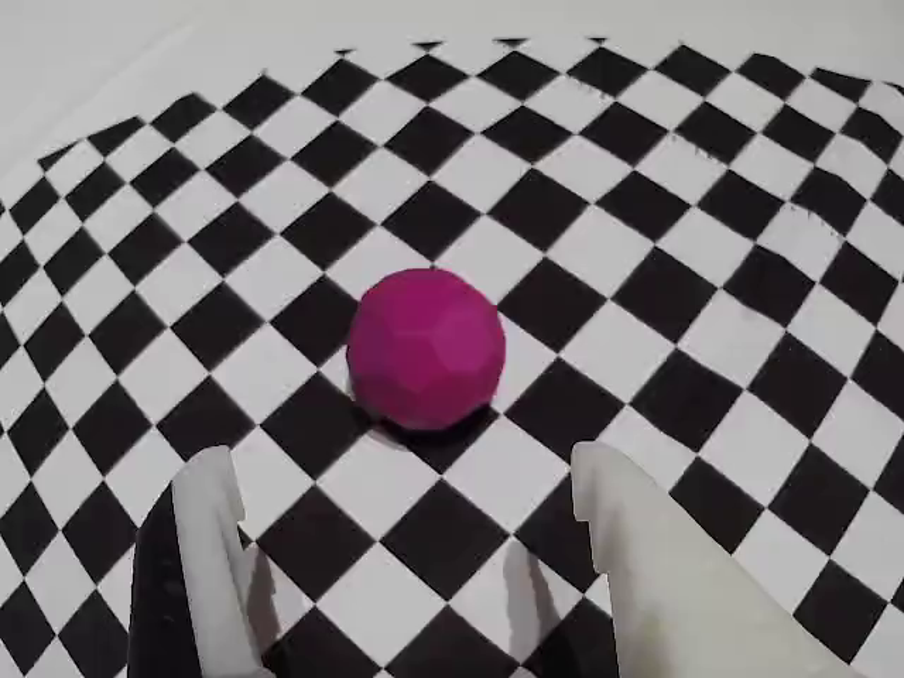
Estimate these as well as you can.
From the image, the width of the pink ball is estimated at 32 millimeters.
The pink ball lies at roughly 149 millimeters from the camera.
